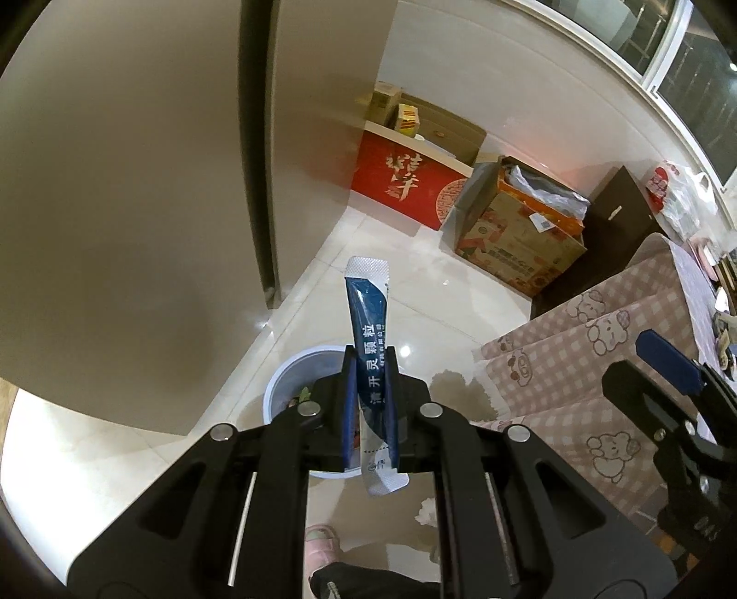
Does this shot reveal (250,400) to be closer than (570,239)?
Yes

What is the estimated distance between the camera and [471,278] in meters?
1.056

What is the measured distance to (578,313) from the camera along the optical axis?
38.5 centimetres

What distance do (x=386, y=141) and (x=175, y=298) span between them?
32.65 inches

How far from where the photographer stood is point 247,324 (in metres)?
0.654

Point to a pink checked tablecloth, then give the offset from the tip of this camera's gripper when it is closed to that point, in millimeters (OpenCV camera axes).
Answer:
(576,369), offset (267, 77, 159)

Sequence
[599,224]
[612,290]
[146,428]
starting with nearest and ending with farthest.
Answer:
1. [612,290]
2. [146,428]
3. [599,224]

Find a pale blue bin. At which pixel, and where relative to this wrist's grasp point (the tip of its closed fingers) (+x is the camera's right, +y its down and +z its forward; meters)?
[288, 378], offset (-0.166, 0.154, 0.400)

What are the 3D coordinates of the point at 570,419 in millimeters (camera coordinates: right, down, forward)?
(212, 144, 224)

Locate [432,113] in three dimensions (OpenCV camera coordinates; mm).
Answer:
(241, -670, 962)

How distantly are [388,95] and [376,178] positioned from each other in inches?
13.36

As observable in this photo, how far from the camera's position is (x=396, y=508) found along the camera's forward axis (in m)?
0.582

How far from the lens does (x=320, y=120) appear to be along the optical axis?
1.608 feet

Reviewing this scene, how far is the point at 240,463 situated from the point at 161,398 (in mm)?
503

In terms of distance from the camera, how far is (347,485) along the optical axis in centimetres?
59.9

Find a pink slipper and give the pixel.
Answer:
[322,549]

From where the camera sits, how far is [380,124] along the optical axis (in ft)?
2.935

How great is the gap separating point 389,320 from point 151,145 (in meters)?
0.793

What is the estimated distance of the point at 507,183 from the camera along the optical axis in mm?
854

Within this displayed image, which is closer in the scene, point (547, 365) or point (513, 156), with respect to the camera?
point (547, 365)
